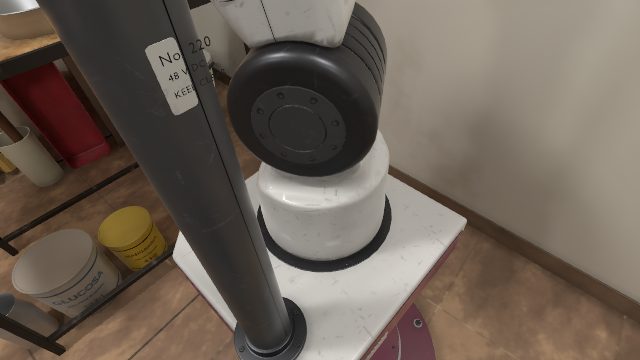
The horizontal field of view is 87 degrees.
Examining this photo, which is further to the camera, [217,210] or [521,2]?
[521,2]

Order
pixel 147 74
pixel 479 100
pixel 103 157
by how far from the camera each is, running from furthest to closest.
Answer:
pixel 103 157 → pixel 479 100 → pixel 147 74

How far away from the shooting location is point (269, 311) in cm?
32.5

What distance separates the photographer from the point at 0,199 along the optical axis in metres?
1.566

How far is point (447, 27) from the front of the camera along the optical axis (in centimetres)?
95.4

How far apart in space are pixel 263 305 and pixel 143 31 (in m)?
0.251

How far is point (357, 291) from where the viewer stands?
0.450m

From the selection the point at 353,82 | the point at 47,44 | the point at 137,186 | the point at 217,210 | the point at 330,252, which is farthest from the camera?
the point at 137,186

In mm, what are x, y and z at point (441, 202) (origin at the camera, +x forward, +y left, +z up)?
(1367, -490, -91)

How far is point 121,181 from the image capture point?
5.258 feet

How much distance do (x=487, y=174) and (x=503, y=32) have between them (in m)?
0.464

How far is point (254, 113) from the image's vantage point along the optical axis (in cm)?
32.4

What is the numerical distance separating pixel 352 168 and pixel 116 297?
1.208 m

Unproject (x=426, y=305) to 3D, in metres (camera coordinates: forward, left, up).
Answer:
(1.127, -0.354, -0.417)

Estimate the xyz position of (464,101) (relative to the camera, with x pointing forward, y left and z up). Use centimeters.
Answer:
(104.8, -44.6, 24.3)

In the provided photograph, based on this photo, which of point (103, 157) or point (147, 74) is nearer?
point (147, 74)

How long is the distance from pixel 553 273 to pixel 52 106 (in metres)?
2.171

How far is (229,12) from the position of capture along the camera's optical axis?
276mm

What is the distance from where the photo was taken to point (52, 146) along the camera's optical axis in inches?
66.43

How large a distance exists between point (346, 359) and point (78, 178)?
68.24 inches

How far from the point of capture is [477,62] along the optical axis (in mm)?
951

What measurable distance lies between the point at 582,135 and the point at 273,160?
0.883 m
